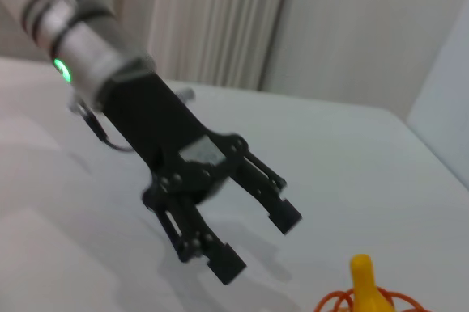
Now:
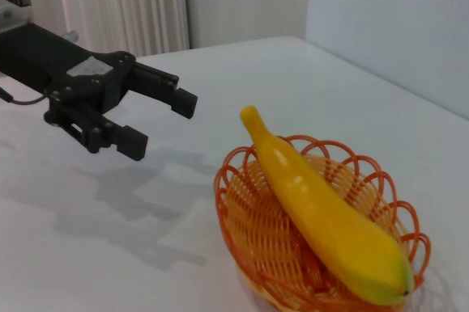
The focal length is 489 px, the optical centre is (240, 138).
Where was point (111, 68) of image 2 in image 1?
[223, 157]
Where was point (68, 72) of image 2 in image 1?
[181, 153]
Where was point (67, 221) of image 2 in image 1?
[124, 294]
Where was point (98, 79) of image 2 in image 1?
[209, 171]
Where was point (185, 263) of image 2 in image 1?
out of view
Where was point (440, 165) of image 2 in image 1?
out of view
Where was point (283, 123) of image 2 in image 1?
[368, 231]
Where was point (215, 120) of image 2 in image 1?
[297, 202]
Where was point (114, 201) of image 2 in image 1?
[176, 283]
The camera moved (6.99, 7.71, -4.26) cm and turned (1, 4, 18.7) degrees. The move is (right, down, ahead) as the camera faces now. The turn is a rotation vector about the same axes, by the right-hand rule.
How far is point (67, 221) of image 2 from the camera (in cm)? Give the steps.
In image 1: (124, 294)
Lens distortion: small
Without the rotation = (124, 294) rotated by (-1, -4, -18.7) degrees = (146, 341)
Parallax in y = 341 - 221 = 120 px
Pixels from centre = 341 - 138 = 203 px
Depth = (focal length * move down - pixels from centre * move ahead) / parallax = (489 * 7.71 - 203 * (-4.26)) / 120 = (3770.19 - (-864.78)) / 120 = 4634.97 / 120 = 38.6 cm
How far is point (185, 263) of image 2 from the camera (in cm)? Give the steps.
In image 1: out of view, so can't triangulate
Depth ≈ 34.2 cm
